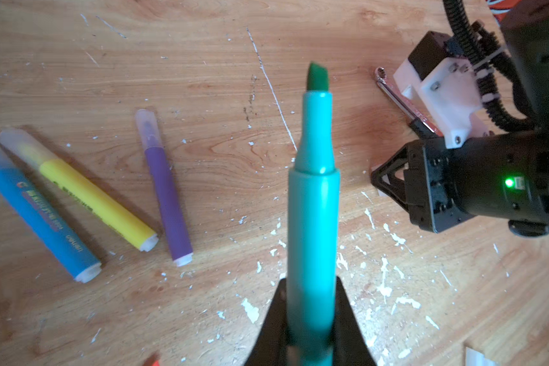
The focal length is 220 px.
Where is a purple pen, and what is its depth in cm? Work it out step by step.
Pixel: (165, 187)
Opposite edges: (143, 109), (185, 264)
Size in pixels = sqrt((185 - 143)^2 + (264 - 109)^2) = 161 px
Actual size ≈ 13.9 cm
Depth = focal length * actual size / size in pixels = 220 * 13.9 / 161 = 19.0 cm
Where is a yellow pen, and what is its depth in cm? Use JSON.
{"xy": [91, 200], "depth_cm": 16.8}
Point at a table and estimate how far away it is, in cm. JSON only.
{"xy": [191, 30], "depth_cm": 24.8}
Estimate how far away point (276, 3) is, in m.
0.299
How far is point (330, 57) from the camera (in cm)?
30.3
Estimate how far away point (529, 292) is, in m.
0.299
